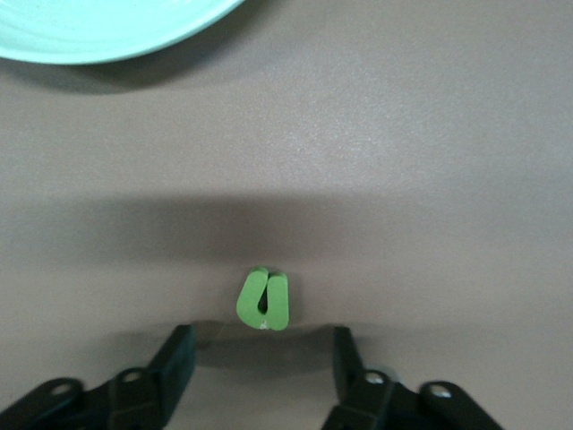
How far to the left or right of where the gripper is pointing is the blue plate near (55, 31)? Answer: left by 3.2 in
